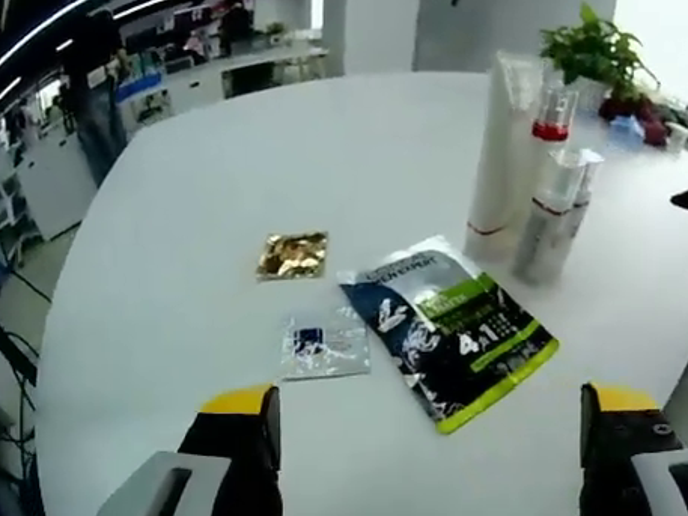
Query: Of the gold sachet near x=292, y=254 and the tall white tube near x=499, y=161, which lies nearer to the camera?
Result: the tall white tube
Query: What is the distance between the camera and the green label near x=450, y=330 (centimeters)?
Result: 22.3 centimeters
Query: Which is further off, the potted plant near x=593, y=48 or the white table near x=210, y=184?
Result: the potted plant
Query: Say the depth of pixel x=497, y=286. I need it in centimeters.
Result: 24.9 centimeters
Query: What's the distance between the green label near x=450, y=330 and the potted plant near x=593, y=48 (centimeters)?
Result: 99.6 centimeters
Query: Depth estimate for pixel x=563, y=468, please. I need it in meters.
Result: 0.132 meters
